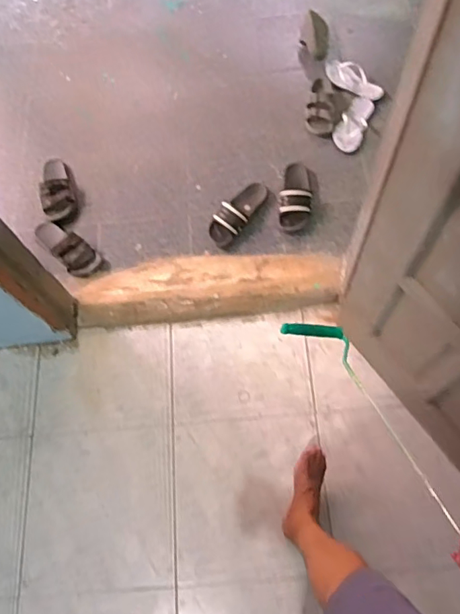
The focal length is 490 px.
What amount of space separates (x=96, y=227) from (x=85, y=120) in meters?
0.456

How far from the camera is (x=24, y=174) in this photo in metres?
1.743

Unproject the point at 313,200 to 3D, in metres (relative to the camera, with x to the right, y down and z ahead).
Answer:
(0.272, -0.350, 1.613)

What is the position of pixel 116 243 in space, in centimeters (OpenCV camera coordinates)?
(-37.0, -20.6, 161.3)

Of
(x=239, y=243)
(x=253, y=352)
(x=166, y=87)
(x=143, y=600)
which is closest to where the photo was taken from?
(x=143, y=600)

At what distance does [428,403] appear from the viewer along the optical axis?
4.029ft

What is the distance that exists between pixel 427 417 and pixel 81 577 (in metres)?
0.969

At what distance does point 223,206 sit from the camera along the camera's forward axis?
5.176 feet

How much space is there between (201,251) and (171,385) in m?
0.431

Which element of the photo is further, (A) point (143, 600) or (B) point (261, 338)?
(B) point (261, 338)

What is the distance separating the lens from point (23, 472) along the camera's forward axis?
137.6 cm

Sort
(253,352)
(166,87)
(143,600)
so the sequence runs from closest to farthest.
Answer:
(143,600) → (253,352) → (166,87)

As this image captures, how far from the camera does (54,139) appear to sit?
1790mm

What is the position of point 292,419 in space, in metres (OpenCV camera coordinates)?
(0.173, 0.309, 1.363)

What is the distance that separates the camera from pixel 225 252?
1.556 m

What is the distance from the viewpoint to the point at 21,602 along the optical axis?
49.65 inches

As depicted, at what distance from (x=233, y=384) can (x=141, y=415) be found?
27.7 cm

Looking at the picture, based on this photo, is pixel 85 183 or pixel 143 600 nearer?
pixel 143 600

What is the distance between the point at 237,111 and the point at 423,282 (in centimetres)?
113.7

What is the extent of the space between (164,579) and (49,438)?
490 millimetres

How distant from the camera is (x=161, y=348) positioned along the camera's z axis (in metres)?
1.471

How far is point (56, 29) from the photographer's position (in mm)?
1947

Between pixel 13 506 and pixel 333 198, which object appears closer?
pixel 13 506
